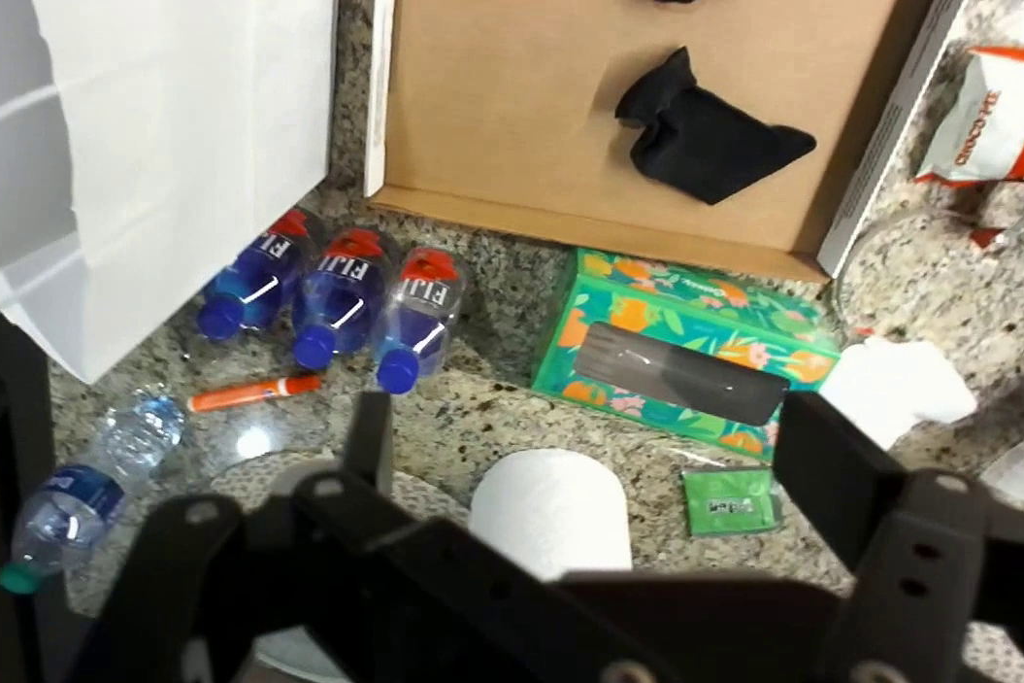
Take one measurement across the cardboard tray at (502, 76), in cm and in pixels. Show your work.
Actual size ≈ 40.8 cm
Edges: (368, 139), (899, 139)
Size in pixels = 899 - 368 = 531 px
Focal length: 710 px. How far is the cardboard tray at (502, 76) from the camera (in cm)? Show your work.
Distance = focal length * actual size / size in pixels = 710 * 40.8 / 531 = 54.6 cm
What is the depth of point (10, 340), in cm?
177.3
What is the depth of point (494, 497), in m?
0.608
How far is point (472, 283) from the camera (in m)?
0.675
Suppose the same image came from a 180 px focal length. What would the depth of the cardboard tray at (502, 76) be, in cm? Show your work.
Distance = focal length * actual size / size in pixels = 180 * 40.8 / 531 = 13.8 cm
